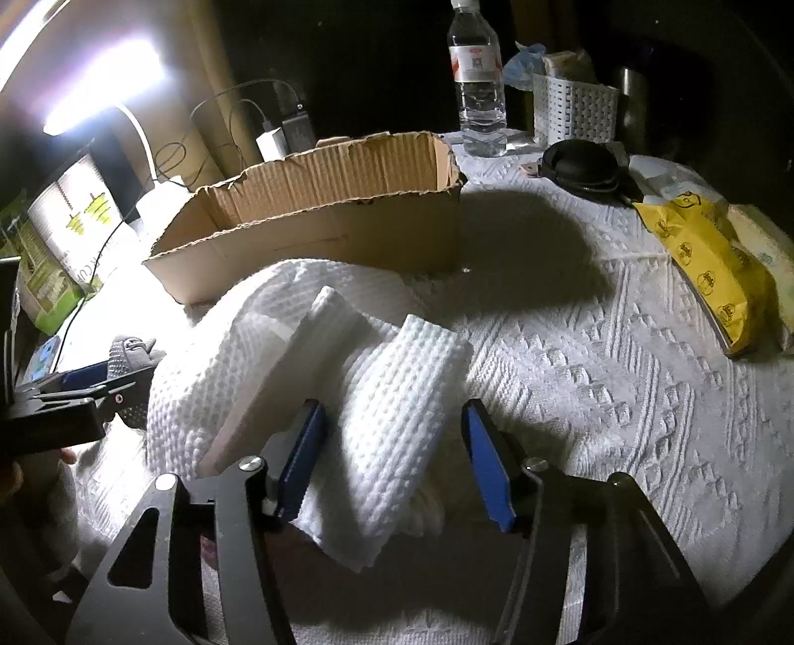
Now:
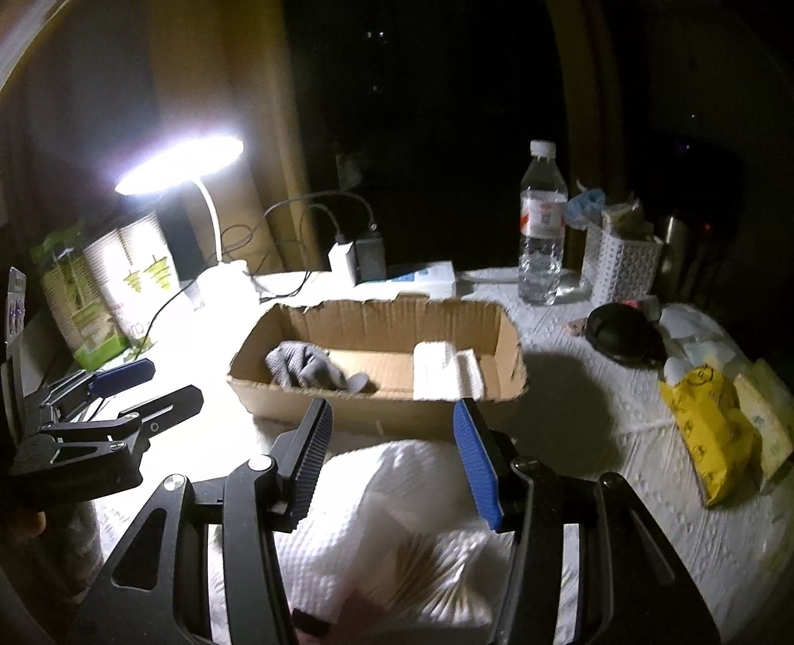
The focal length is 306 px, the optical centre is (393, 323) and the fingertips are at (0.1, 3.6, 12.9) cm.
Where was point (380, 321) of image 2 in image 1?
[305, 177]
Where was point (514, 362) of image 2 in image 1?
[448, 172]
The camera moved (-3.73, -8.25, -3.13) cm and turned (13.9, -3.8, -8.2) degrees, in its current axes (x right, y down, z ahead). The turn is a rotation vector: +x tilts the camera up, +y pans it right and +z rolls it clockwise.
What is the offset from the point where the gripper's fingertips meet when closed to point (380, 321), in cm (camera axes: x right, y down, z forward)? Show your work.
Same point in image 1: (305, 177)
Lens distortion: too large to triangulate
Estimated depth ≈ 33.2 cm
Right of the camera = (x − centre x) × depth ÷ focal length = (380 − 393) × 33.2 ÷ 306 = -1.4 cm
Down from the camera = (y − centre y) × depth ÷ focal length = (321 − 323) × 33.2 ÷ 306 = -0.2 cm
From the fingertips = (right, down, depth) − fingertips = (-1.4, -0.2, 33.2) − (0.1, 3.6, 12.9) = (-1.5, -3.8, 20.3) cm
Would the fingertips close on that exact spot? no
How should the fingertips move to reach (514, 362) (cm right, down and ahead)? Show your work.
Same point in image 1: (448, 172)
Lens distortion: too large to triangulate
Estimated depth ≈ 24.1 cm
Right of the camera ≈ 10.2 cm
Down from the camera ≈ 3.2 cm
From the fingertips = (right, down, depth) − fingertips = (10.2, 3.2, 24.1) − (0.1, 3.6, 12.9) = (10.1, -0.4, 11.2) cm
Would the fingertips close on that exact spot? no
